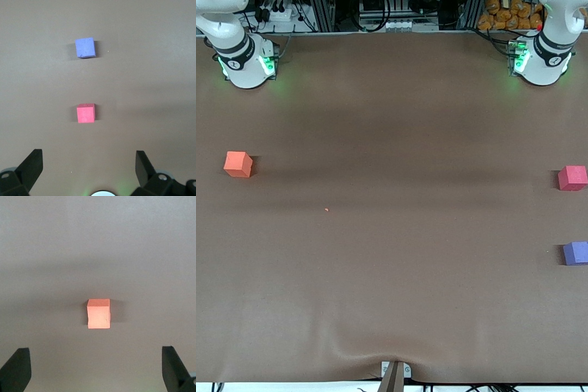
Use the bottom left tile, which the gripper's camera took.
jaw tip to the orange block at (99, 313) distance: 43.6 centimeters
